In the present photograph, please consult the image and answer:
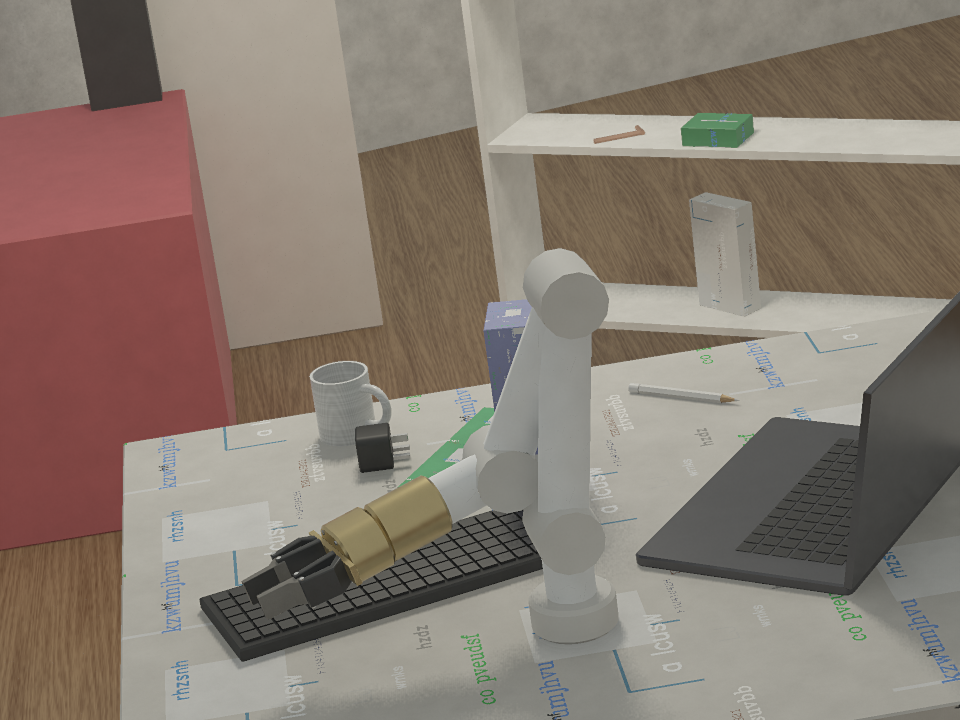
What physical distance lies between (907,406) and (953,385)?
0.456 feet

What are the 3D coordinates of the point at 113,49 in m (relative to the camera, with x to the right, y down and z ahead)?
(-0.648, -0.549, 4.618)

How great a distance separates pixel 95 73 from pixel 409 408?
184.0 cm

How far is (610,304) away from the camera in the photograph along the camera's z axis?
4095 mm

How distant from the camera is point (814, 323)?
12.860 feet

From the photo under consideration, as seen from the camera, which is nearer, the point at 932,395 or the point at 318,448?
the point at 932,395

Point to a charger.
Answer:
(378,447)

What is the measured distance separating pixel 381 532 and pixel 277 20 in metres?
2.465

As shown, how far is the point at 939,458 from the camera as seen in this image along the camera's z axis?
2.593 metres

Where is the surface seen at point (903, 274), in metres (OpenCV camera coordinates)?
(0.787, -0.159, 4.858)

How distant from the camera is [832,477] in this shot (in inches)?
104.43

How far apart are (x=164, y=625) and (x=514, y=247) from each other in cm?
164.3

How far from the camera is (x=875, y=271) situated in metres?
4.890

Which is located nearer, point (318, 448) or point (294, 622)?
point (294, 622)

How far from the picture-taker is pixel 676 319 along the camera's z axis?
4003 mm

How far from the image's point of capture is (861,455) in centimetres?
237.4

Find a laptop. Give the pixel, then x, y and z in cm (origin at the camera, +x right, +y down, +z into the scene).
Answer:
(810,477), at (33.6, 12.0, 265.9)

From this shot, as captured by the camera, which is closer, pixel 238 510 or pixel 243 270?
pixel 238 510

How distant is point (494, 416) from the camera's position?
2414mm
